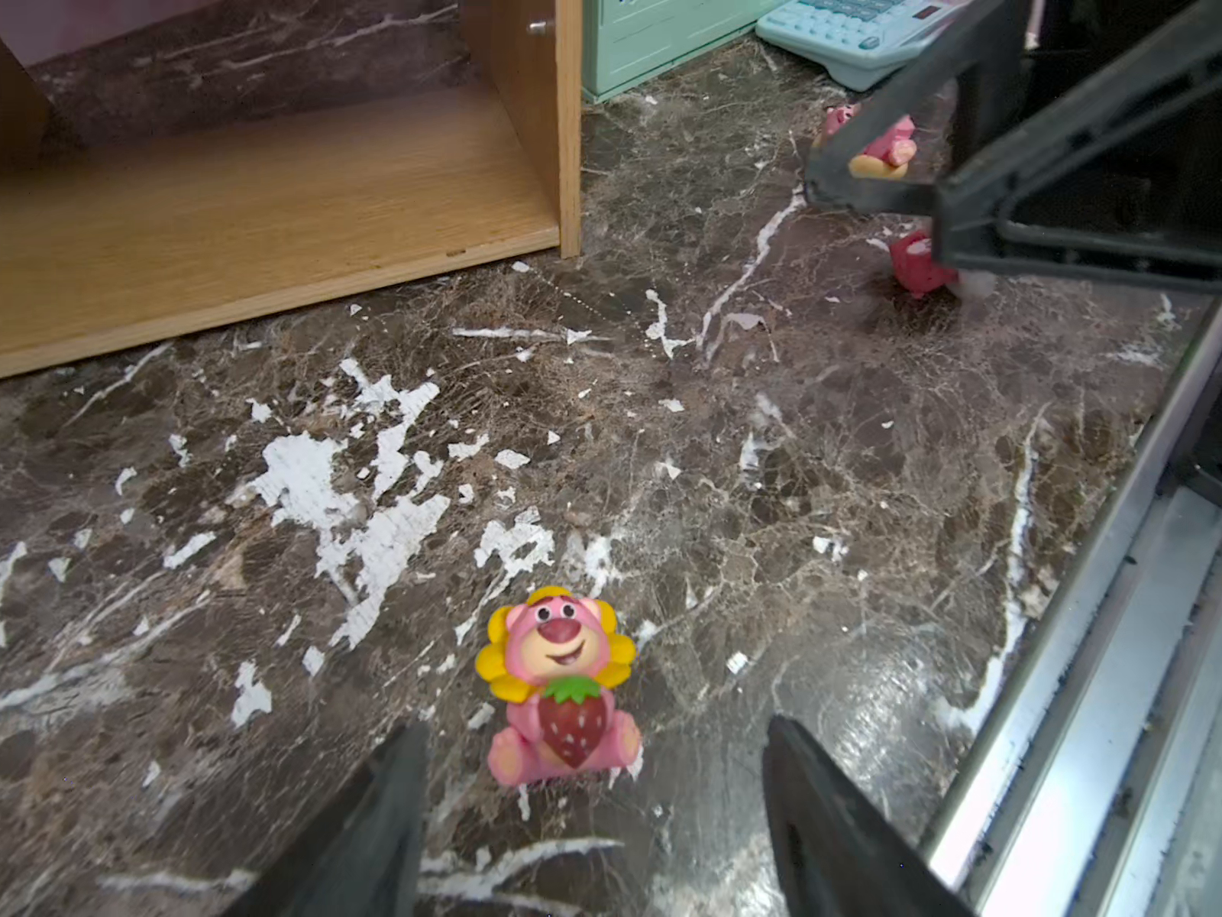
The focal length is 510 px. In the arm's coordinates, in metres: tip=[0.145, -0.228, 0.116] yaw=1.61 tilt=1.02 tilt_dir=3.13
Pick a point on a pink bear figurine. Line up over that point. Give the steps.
Pink bear figurine: pixel (554, 660)
Going straight down, the gripper lands at: (581, 763)
Error right in the picture ≈ -0.009 m
Error up in the picture ≈ 0.028 m
Picture right, in the arm's axes = (cos(yaw), sin(yaw)) = (cos(1.61), sin(1.61)) = (-0.039, 0.999)
Picture up, in the arm's axes = (-sin(yaw), cos(yaw)) = (-0.999, -0.039)
Move = error right * picture right + error up * picture up = -0.009 * (-0.039, 0.999) + 0.028 * (-0.999, -0.039) = (-0.028, -0.010) m
New position = tip + move = (0.145, -0.228) + (-0.028, -0.010) = (0.117, -0.238) m
Distance to move = sqrt((-0.028)^2 + (-0.010)^2) = 0.030 m
Lined up to begin with (within 0.02 m)? 0.030 >= 0.02, so no
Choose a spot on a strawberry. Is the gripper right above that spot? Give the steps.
Strawberry: pixel (570, 708)
Going straight down, the gripper lands at: (581, 763)
Error right in the picture ≈ -0.004 m
Error up in the picture ≈ 0.014 m
Picture right, in the arm's axes = (cos(yaw), sin(yaw)) = (cos(1.61), sin(1.61)) = (-0.039, 0.999)
Picture up, in the arm's axes = (-sin(yaw), cos(yaw)) = (-0.999, -0.039)
Move = error right * picture right + error up * picture up = -0.004 * (-0.039, 0.999) + 0.014 * (-0.999, -0.039) = (-0.014, -0.005) m
New position = tip + move = (0.145, -0.228) + (-0.014, -0.005) = (0.131, -0.233) m
Distance to move = sqrt((-0.014)^2 + (-0.005)^2) = 0.015 m
Lined up (within 0.02 m)? 0.015 < 0.02, so yes
